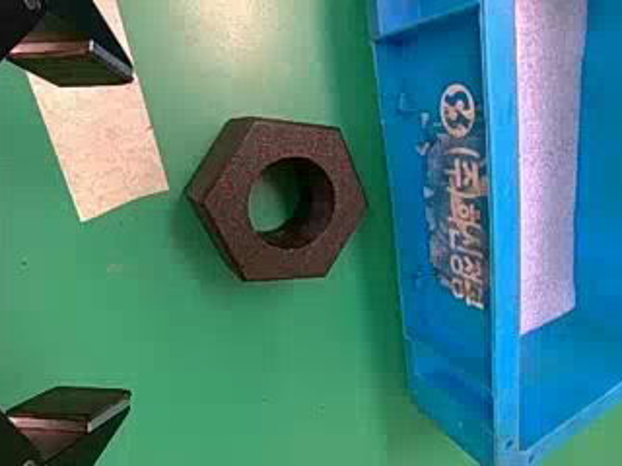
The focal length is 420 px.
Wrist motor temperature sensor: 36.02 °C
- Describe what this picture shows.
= A dark hexagonal nut lies on a green surface between a robot gripper on the left and a blue plastic bin with Korean writing on the right.
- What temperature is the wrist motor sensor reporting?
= 36.02 °C
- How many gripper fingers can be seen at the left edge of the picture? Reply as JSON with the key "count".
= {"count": 2}
- Distance of the point at (187, 171) from the lens? I need it in inches.
= 10
- What's the camera's distance to the point at (185, 86)? I need it in inches.
= 9
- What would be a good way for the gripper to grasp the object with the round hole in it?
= Across two opposite flat sides
